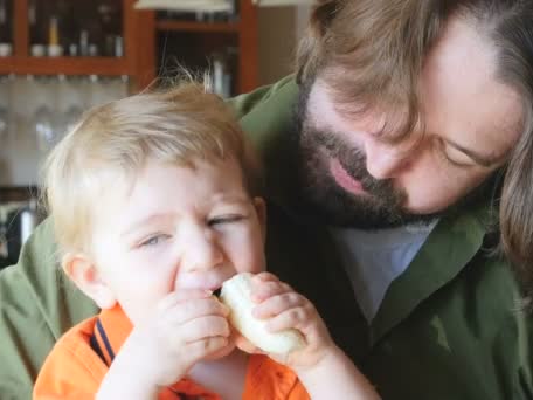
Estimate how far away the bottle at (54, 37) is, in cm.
379.8
